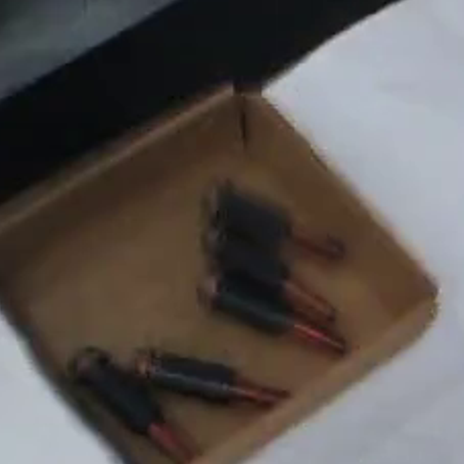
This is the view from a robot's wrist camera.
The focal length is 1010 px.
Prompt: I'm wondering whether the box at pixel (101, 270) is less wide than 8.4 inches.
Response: Yes.

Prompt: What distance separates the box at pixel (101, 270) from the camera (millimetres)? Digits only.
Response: 488

